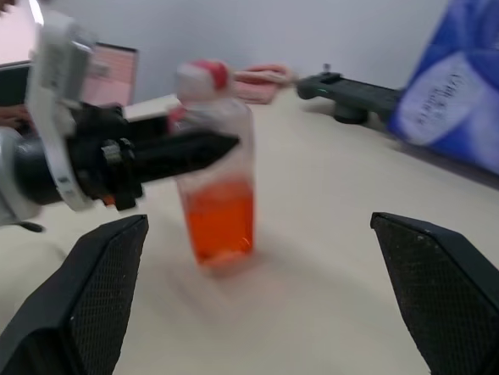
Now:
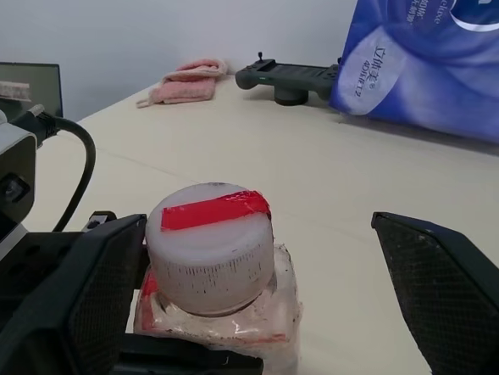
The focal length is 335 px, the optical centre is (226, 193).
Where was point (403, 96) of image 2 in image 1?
[473, 132]
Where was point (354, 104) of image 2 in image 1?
[414, 132]
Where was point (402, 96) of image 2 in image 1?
[472, 132]
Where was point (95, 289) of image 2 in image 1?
on the gripper
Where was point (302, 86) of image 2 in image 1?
[362, 105]
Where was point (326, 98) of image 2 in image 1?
[385, 121]
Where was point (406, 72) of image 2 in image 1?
[481, 106]
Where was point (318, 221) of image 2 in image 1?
[336, 245]
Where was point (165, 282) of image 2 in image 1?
moved
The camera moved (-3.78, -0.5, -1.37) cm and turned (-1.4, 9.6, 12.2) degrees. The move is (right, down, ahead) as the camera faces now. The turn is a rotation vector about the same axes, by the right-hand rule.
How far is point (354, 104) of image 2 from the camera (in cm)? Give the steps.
Same point in image 1: (414, 132)
Lens distortion: small
Corrected for the turn = (414, 132) rotated by (1.4, -9.6, -12.2) degrees = (331, 98)
Parallax in x = 331 - 354 = -23 px
Pixels from centre = 331 - 226 = 105 px
Depth = (focal length × move right - pixels from centre × move ahead) / parallax = (335 × (-3.78) - 105 × (-1.37)) / (-23) = (-1266.3 - (-143.85)) / (-23) = -1122.45 / (-23) = 48.8 cm
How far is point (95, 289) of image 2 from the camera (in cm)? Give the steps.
Same point in image 1: it moves with the camera, so can't triangulate
Estimated depth ≈ 6.6 cm
